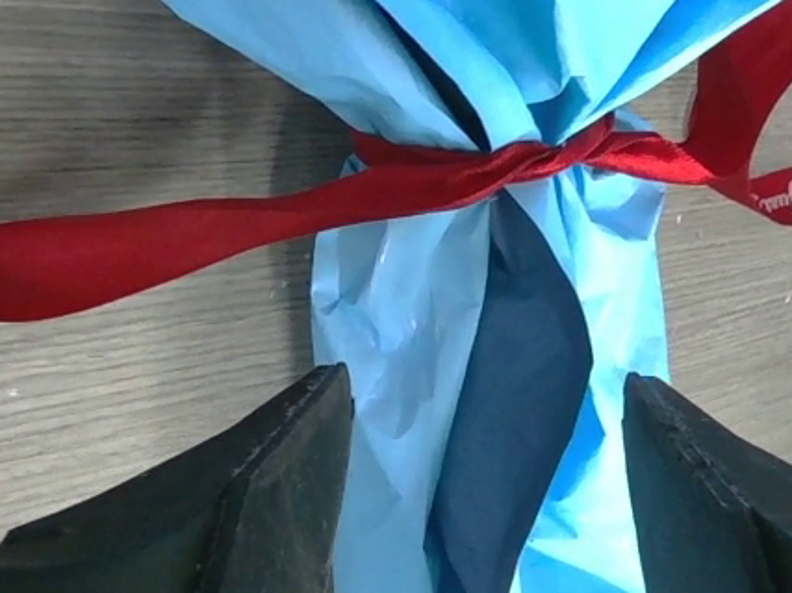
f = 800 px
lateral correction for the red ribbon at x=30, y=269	left
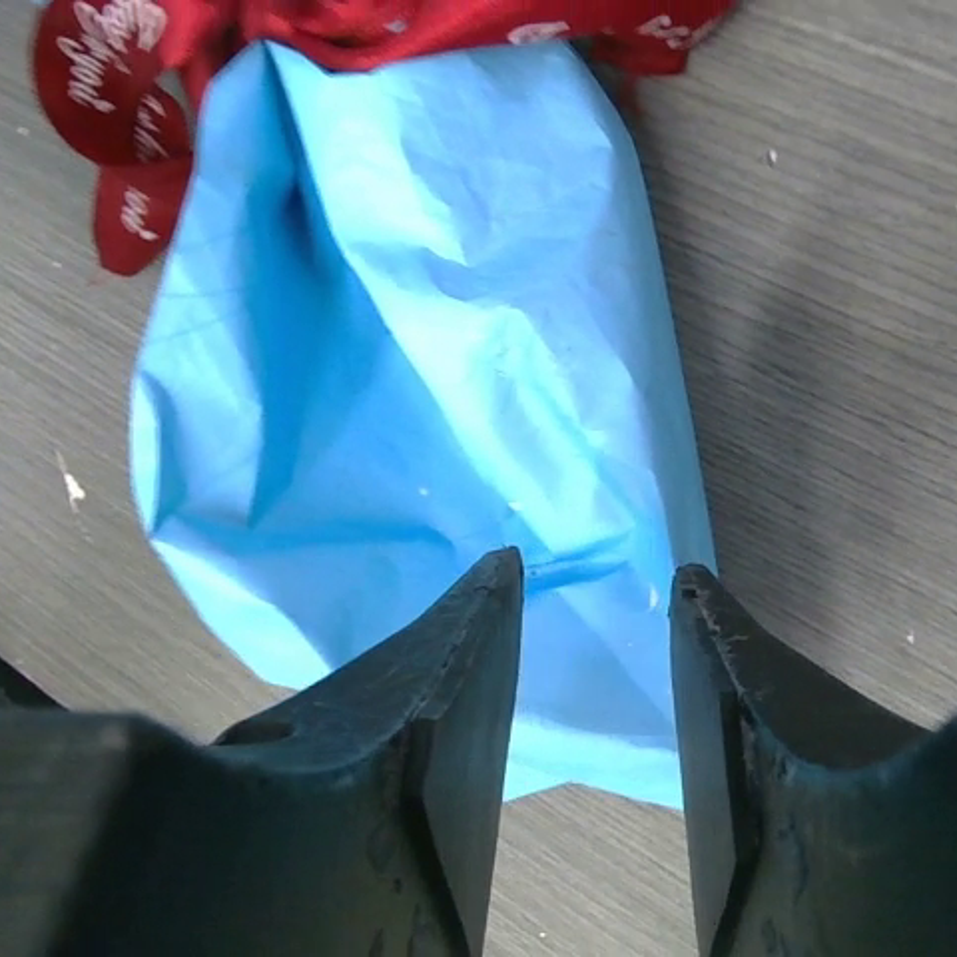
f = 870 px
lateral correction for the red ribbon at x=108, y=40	left
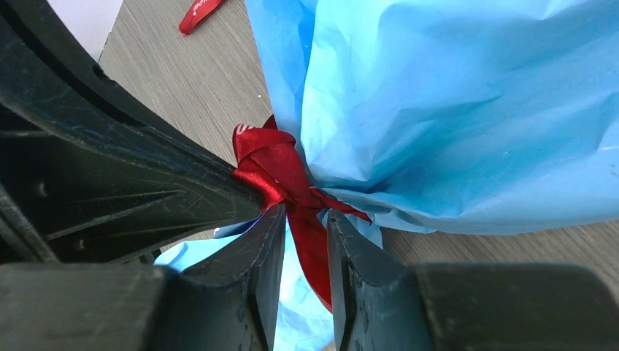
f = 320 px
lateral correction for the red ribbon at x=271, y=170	left
